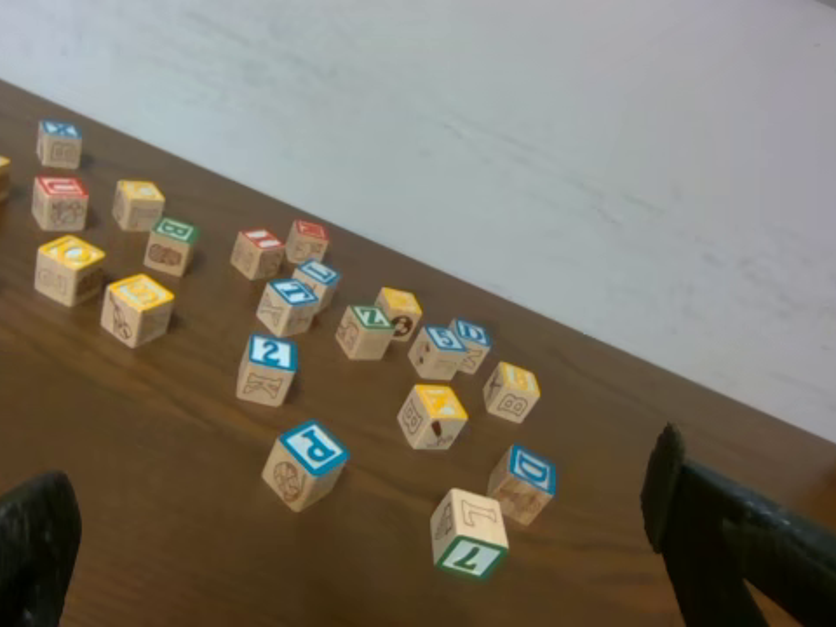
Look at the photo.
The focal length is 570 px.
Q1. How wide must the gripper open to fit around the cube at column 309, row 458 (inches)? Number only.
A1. 1.6

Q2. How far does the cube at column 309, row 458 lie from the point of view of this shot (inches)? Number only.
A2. 11.4

